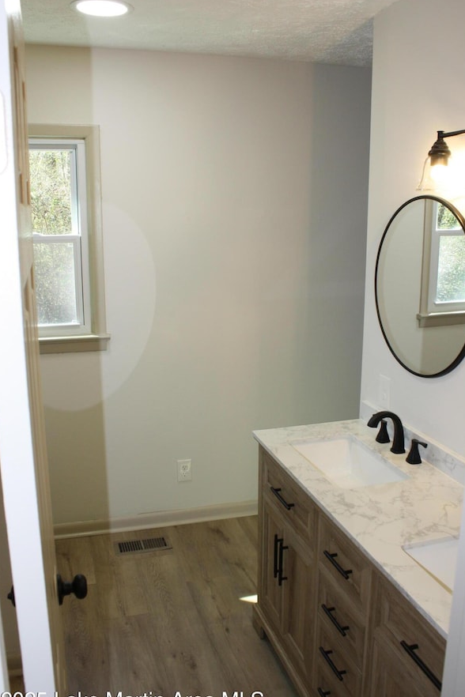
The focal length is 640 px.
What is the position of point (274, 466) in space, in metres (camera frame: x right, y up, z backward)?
(0.17, -0.47, -2.54)

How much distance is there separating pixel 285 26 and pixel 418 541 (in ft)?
7.31

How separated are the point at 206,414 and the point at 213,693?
1.59 meters

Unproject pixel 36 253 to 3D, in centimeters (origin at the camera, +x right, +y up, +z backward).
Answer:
(-104, 50, -339)

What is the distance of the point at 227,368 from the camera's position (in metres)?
3.69

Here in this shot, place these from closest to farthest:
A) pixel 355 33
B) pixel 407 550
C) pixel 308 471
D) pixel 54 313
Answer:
pixel 407 550 → pixel 308 471 → pixel 355 33 → pixel 54 313

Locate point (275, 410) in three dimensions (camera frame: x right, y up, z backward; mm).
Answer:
(258, -372, -3827)

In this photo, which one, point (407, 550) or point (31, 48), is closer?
point (407, 550)

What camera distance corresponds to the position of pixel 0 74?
2.68ft

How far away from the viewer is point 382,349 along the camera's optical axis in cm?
270

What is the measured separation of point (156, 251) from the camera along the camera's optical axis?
11.4ft

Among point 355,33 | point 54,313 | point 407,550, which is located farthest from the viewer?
point 54,313

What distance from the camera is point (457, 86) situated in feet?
6.93

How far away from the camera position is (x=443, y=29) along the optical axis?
218 centimetres

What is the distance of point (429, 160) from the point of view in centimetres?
229

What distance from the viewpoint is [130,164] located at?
11.0 ft

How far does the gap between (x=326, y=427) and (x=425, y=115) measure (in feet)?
4.26

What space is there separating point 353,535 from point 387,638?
0.94ft

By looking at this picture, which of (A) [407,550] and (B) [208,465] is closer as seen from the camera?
(A) [407,550]

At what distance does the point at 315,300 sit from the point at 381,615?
225 cm

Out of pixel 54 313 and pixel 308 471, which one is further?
pixel 54 313

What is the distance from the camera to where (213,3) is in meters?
2.51

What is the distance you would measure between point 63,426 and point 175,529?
89 centimetres
